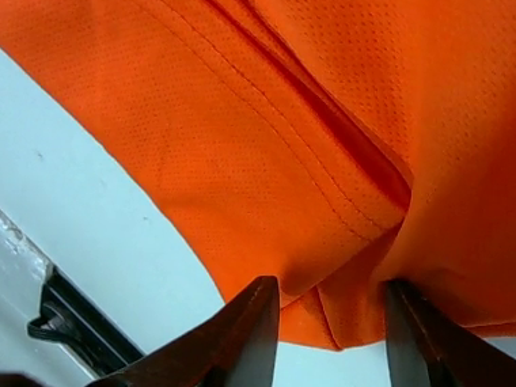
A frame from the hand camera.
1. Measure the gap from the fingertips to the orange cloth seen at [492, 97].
approx. 74 mm
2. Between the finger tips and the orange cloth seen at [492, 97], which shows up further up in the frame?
the orange cloth seen at [492, 97]
